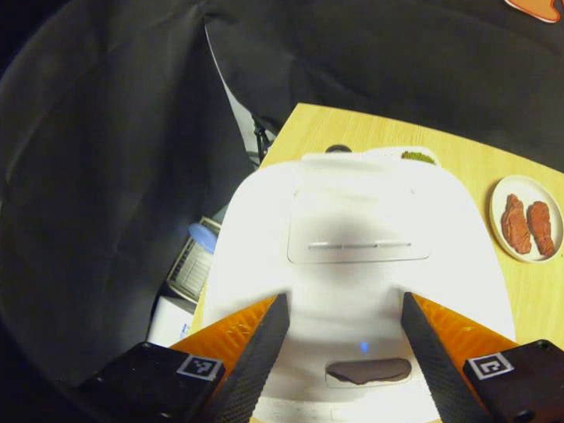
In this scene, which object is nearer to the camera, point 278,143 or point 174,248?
point 278,143

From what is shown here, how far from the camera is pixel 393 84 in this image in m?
0.465

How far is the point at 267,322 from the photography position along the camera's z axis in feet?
0.429

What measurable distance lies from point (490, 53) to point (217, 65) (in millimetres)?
743

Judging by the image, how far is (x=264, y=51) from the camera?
58.2 centimetres

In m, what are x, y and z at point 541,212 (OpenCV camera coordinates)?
(0.488, 0.010, 0.283)

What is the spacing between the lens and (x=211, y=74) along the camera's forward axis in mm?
665

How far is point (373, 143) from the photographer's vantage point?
1.518 ft

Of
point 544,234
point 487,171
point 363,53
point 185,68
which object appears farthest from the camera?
point 185,68

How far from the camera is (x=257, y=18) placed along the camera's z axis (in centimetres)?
47.5

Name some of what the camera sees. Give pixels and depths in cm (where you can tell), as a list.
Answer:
- plate [529,186]: 31.9 cm
- white rice cooker [349,230]

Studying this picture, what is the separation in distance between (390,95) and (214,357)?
63.7 centimetres

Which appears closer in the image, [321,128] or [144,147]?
[321,128]

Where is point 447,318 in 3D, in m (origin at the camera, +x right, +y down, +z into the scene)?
(0.086, 0.069, 0.104)

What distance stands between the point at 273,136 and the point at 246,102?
25.1 centimetres

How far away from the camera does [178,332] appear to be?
2.641 ft

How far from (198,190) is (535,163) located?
1.075 m

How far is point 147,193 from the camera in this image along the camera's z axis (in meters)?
0.639
